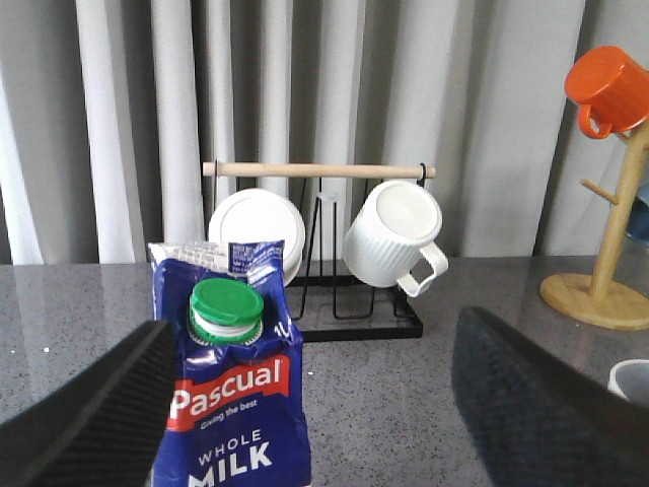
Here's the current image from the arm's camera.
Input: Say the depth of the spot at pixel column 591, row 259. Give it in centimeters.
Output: 78.1
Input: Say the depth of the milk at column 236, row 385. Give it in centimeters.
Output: 20.5
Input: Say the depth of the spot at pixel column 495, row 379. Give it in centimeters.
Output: 9.0
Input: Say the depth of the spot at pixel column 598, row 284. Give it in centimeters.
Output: 63.1
